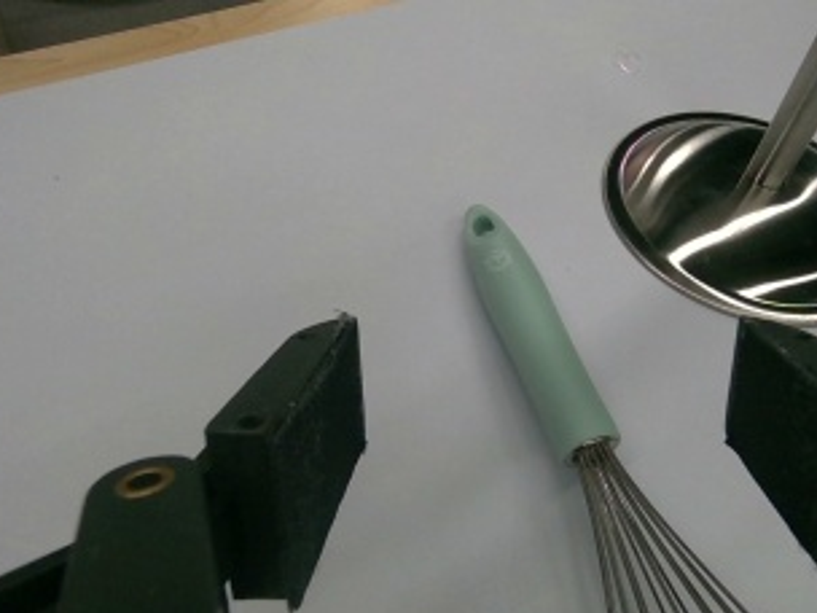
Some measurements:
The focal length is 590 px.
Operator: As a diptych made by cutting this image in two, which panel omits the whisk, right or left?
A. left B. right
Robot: A
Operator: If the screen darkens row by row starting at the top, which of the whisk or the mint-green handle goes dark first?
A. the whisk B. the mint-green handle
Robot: B
